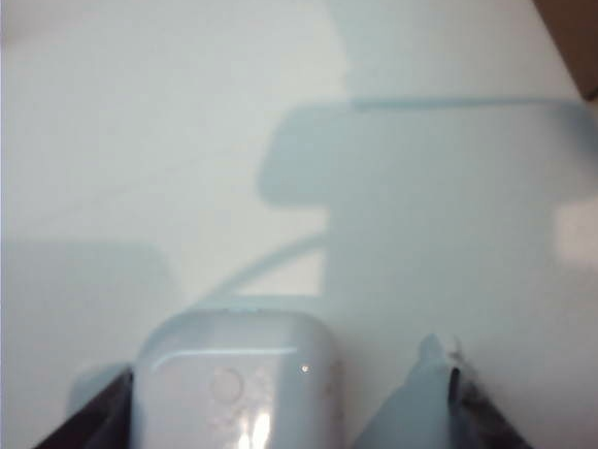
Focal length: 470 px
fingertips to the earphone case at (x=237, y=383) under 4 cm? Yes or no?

Yes

